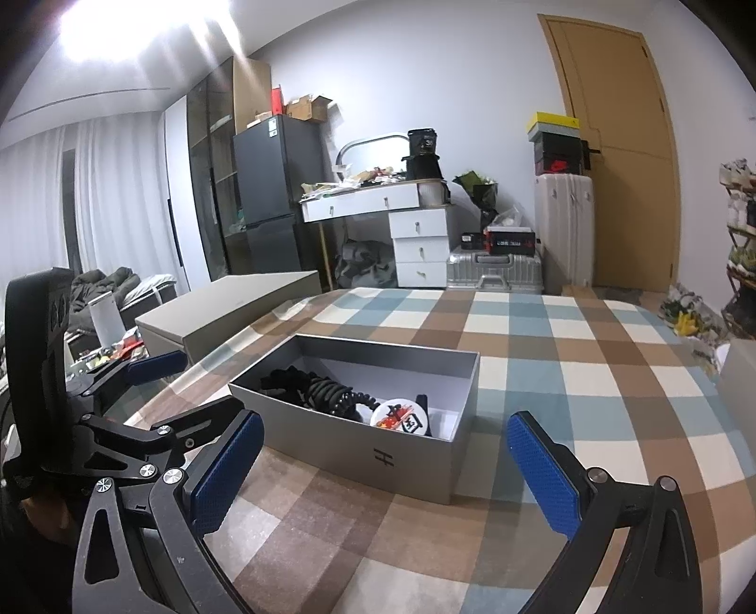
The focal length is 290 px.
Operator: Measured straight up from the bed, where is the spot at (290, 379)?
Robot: ~54 mm
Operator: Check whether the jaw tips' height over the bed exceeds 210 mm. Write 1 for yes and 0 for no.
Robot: 0
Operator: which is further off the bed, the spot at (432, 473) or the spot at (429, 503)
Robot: the spot at (432, 473)
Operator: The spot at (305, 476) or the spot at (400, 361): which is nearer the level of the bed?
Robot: the spot at (305, 476)
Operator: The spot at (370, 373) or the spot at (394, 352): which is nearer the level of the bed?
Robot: the spot at (370, 373)
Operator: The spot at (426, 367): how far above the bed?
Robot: ~46 mm
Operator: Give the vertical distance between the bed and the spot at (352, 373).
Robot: ~27 mm
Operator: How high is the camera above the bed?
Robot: ~176 mm
